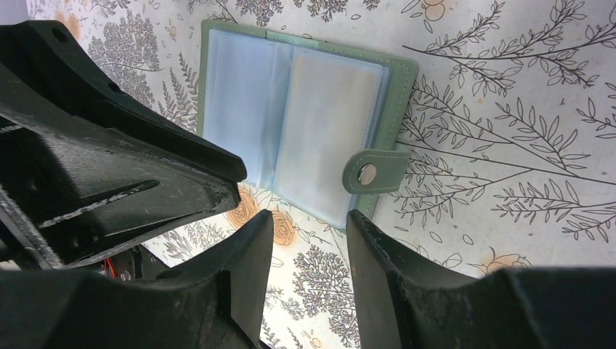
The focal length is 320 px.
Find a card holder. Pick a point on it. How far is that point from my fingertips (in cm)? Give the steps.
Where the fingertips would meet: pixel (309, 216), depth ~ 14.9 cm
Card holder: pixel (302, 97), depth ~ 18.4 cm
Ahead = object depth - fingertip depth = 18.4 - 14.9 = 3.5 cm
Right of the fingertips ~ -0.4 cm
Down from the fingertips ~ -6.5 cm
Total distance = sqrt(ahead**2 + right**2 + down**2) = sqrt(3.5**2 + (-0.4)**2 + (-6.5)**2) = 7.4 cm
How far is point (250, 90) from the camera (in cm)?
20.6
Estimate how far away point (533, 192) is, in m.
0.14
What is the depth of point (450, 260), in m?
0.16
